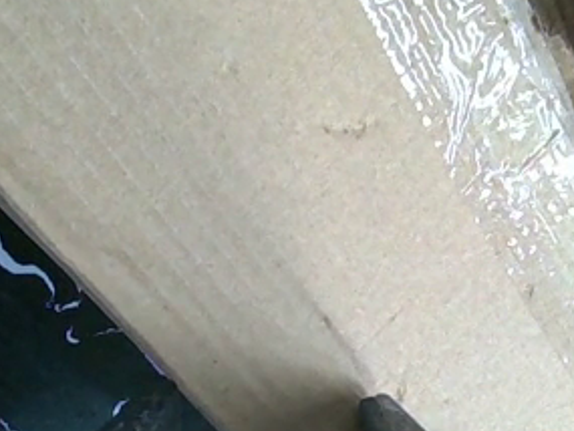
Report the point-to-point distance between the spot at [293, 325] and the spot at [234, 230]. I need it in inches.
0.8

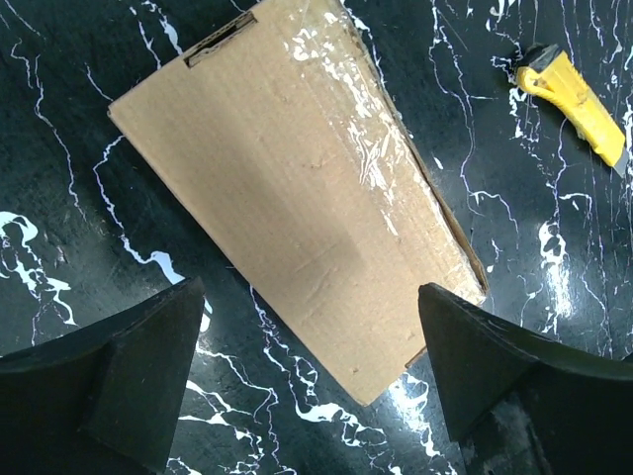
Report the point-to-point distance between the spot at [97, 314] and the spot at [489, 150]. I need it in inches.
9.9

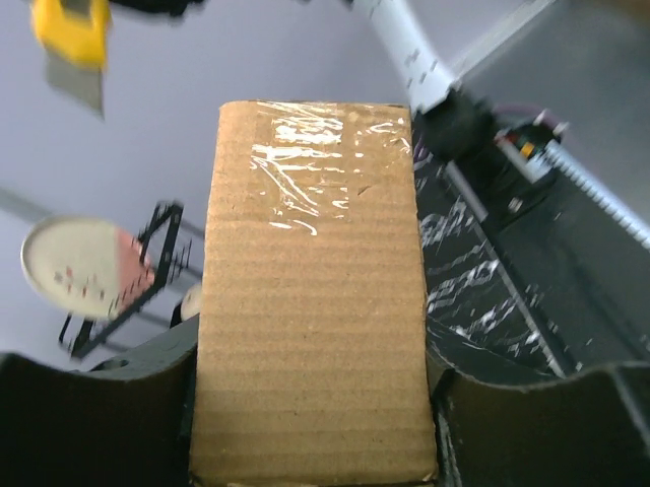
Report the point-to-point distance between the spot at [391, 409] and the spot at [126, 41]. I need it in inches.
30.7

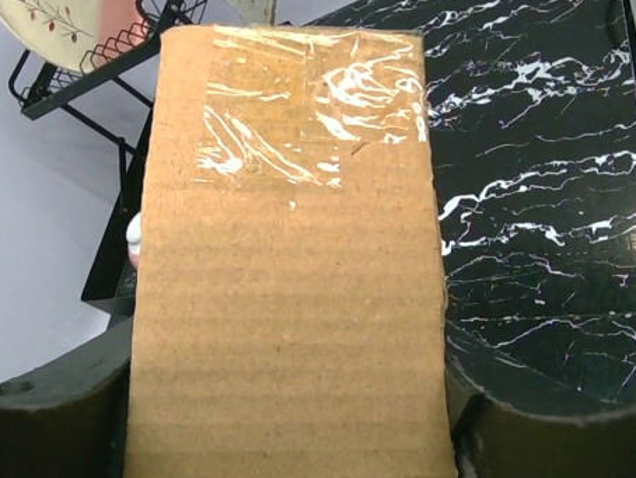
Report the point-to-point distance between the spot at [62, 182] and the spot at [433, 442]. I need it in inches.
32.4

